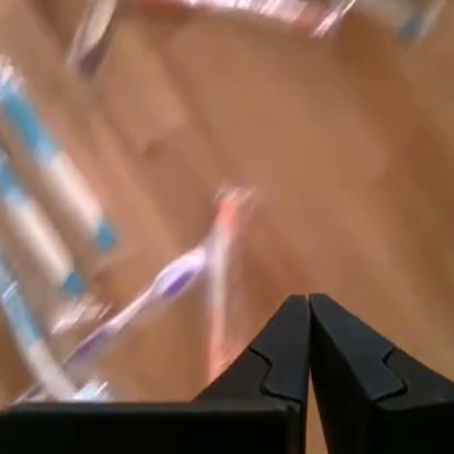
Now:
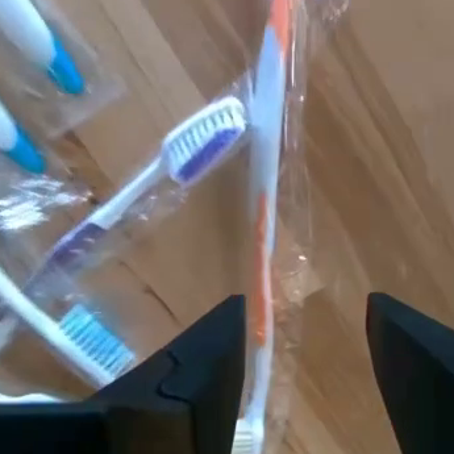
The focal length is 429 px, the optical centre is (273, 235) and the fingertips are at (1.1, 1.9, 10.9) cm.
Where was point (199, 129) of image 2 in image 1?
[176, 269]
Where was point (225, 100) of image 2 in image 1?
[193, 253]
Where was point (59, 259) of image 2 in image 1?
[85, 351]
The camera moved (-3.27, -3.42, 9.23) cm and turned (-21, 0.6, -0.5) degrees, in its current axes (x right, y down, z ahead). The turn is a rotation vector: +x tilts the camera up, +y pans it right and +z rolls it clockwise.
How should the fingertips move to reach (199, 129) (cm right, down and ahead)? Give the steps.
Same point in image 1: (176, 269)
Lens distortion: small
Without the rotation = (176, 269) rotated by (21, -0.6, 0.5) degrees = (168, 107)
Shift in x = 168 − 199 = -31 px
Pixels from centre = 168 − 273 = -105 px
Depth = (focal length × move right − pixels from centre × move ahead) / shift = (429 × (-3.27) − (-105) × 9.23) / (-31) = (-1402.83 − (-969.15)) / (-31) = -433.68 / (-31) = 14.0 cm
Right of the camera = (x − centre x) × depth / focal length = (199 − 273) × 14.0 / 429 = -2.4 cm
Down from the camera = (y − centre y) × depth / focal length = (129 − 235) × 14.0 / 429 = -3.5 cm
Offset = (right, down, depth) − fingertips = (-2.4, -3.5, 14.0) − (1.1, 1.9, 10.9) = (-3.5, -5.4, 3.1) cm
Would the fingertips close on that exact spot? no
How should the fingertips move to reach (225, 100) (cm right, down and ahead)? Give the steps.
Same point in image 1: (193, 253)
Lens distortion: small
Without the rotation = (193, 253) rotated by (21, -0.6, 0.5) degrees = (184, 90)
Shift in x = 184 − 225 = -41 px
Pixels from centre = 184 − 273 = -89 px
Depth = (focal length × move right − pixels from centre × move ahead) / shift = (429 × (-3.27) − (-89) × 9.23) / (-41) = (-1402.83 − (-821.47)) / (-41) = -581.36 / (-41) = 14.2 cm
Right of the camera = (x − centre x) × depth / focal length = (225 − 273) × 14.2 / 429 = -1.6 cm
Down from the camera = (y − centre y) × depth / focal length = (100 − 235) × 14.2 / 429 = -4.5 cm
Offset = (right, down, depth) − fingertips = (-1.6, -4.5, 14.2) − (1.1, 1.9, 10.9) = (-2.7, -6.4, 3.3) cm
Would the fingertips close on that exact spot? no
